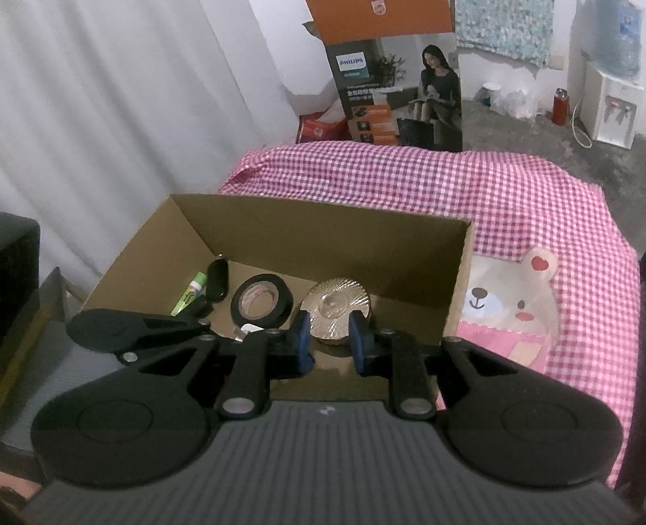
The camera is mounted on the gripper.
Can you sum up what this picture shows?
A black gripper reaches over an open cardboard box holding a roll of black tape, a shiny ribbed round container and a few other small items, with a pink checkered cloth beside it.

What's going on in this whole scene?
A black gripper with blue-tipped fingers is held over an open cardboard box with a few small items inside, including a roll of black tape and a shiny ribbed round container. The box rests by a pink and white checkered cloth decorated with a bear, next to a pale curtain. Behind it are a Philips product box, a water dispenser with a big bottle and a grey floor.

the white curtain at pixel (121,101) further than 400 mm from cam
yes

Looking at this photo, what's the depth of the pink checked cloth at pixel (464,181)? Roughly is fine.
326 mm

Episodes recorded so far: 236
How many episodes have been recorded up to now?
So far, 236 episodes have been recorded.

How far does the point at pixel (218,280) lie from the point of view of this shot? Roughly is fine.
329 mm

